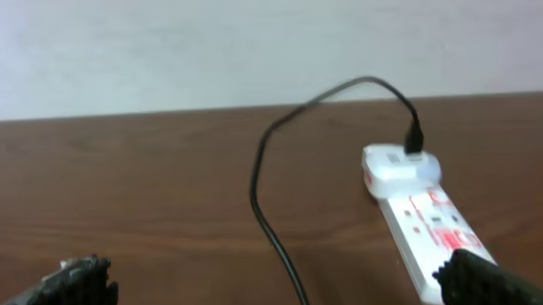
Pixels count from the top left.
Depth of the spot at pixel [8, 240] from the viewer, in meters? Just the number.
0.354
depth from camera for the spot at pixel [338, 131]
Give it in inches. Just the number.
19.8
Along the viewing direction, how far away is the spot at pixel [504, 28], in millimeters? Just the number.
552
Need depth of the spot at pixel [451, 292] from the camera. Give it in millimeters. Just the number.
92
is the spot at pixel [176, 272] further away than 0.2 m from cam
Yes.
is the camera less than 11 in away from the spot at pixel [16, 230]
No.
